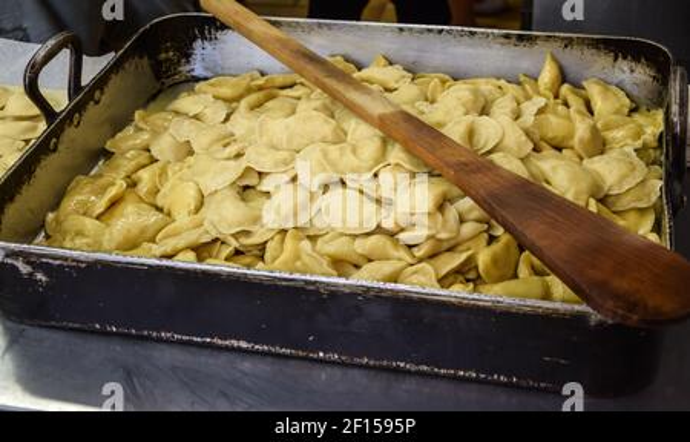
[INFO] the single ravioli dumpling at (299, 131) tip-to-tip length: 64 mm
